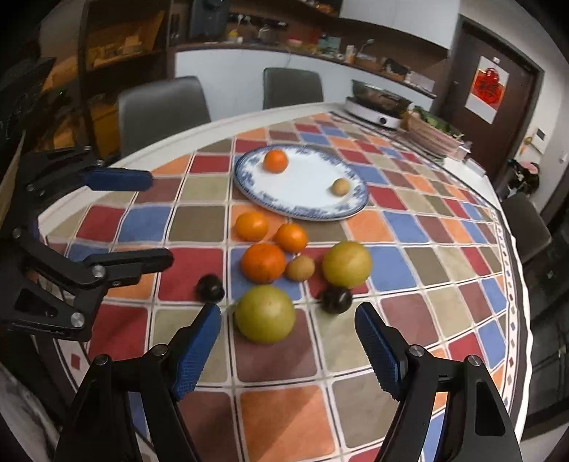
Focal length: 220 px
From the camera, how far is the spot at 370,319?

9.7 cm

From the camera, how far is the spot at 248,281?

21.8 cm

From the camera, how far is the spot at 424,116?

69.8 cm

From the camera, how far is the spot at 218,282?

19.0 cm

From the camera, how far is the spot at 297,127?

56.6 cm

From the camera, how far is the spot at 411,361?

6.5 cm

